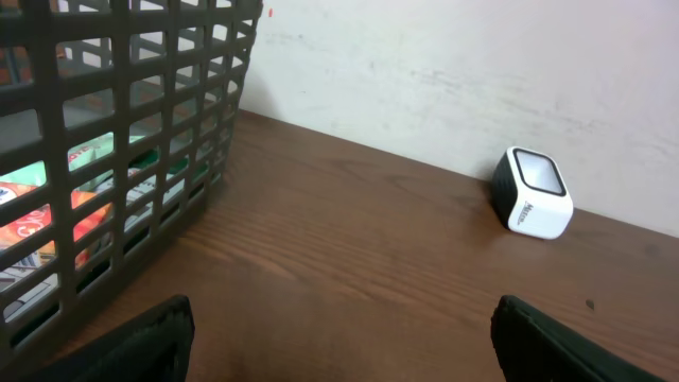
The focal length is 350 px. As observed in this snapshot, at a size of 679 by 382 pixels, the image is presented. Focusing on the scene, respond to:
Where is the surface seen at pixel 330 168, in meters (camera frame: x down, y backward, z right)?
(-0.035, -0.518, -0.017)

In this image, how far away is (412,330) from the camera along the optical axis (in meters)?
0.306

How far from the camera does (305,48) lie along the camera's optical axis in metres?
0.567

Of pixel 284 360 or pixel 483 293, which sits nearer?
pixel 284 360

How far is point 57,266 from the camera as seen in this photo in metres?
0.183

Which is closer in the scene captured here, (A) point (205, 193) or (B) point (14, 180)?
(B) point (14, 180)

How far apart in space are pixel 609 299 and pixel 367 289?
31.5 cm

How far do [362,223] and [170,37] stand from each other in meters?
0.291

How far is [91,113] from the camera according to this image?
0.385m

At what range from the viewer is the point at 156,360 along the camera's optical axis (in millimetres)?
79

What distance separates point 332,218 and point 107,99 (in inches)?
11.32

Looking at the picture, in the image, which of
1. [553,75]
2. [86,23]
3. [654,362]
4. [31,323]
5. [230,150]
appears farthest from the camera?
[553,75]

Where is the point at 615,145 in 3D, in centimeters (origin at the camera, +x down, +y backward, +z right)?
(-7.6, -56.8, 45.6)

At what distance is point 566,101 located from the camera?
0.545 meters

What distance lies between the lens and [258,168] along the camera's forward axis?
46.7 centimetres

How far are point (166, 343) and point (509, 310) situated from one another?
85mm

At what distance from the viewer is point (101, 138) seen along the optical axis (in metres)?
0.305
